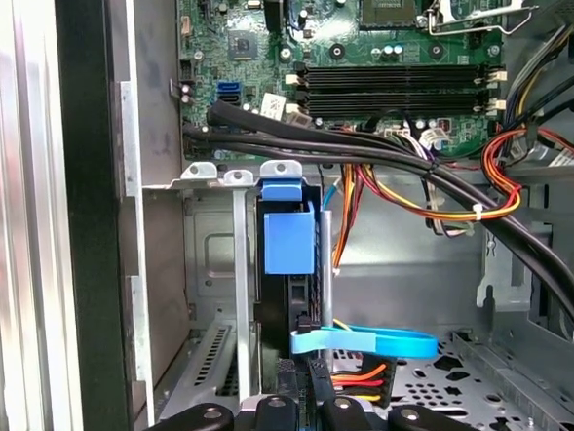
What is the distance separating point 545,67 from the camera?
0.29 meters

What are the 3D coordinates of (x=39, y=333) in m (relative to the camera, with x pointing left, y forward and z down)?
(0.218, 0.329, 0.104)

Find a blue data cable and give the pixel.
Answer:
(367,342)

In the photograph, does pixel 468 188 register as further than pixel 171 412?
Yes

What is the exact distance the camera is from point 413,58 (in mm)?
294

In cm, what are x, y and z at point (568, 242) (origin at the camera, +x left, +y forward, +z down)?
(-16.7, 23.0, 1.6)

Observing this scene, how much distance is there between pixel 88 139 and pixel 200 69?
0.567 feet

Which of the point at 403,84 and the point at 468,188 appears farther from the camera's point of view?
the point at 403,84

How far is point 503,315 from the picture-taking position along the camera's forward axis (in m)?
0.30

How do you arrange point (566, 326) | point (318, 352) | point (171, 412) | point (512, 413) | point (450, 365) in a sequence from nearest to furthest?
point (318, 352) < point (171, 412) < point (512, 413) < point (450, 365) < point (566, 326)

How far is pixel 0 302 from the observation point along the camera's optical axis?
32.6 cm

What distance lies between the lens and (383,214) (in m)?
0.32

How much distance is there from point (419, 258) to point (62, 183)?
30.7cm

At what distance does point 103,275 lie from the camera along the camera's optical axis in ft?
0.48

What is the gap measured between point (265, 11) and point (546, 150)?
0.21 meters

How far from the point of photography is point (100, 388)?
5.88 inches

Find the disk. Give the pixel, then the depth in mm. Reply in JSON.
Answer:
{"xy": [287, 242], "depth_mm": 163}

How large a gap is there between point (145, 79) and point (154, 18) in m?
0.05

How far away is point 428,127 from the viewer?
0.958 ft
